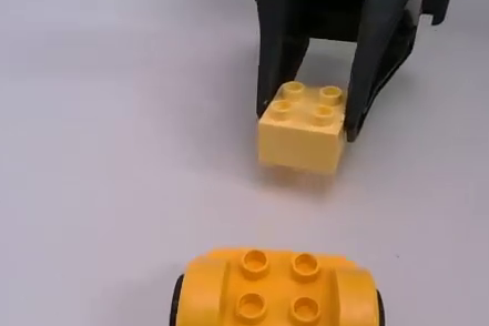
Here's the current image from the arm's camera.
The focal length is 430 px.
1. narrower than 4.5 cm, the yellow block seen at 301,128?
Yes
